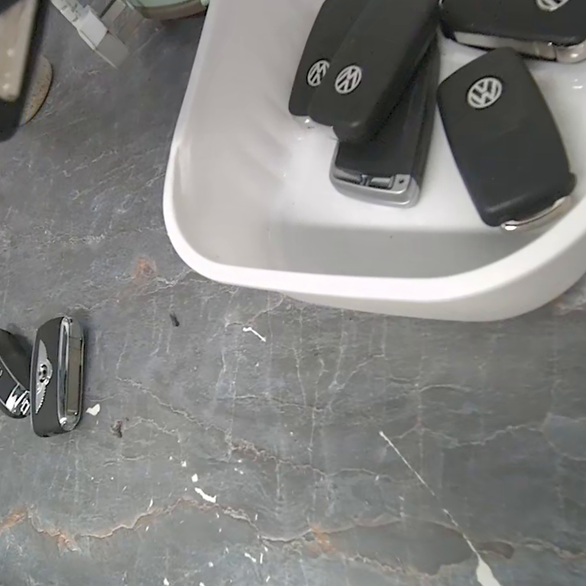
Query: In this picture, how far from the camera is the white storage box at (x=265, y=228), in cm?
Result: Around 24 cm
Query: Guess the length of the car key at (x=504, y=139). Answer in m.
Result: Around 0.07 m
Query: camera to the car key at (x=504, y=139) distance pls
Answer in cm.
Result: Around 18 cm
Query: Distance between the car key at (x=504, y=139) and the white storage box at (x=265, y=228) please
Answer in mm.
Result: Around 106 mm
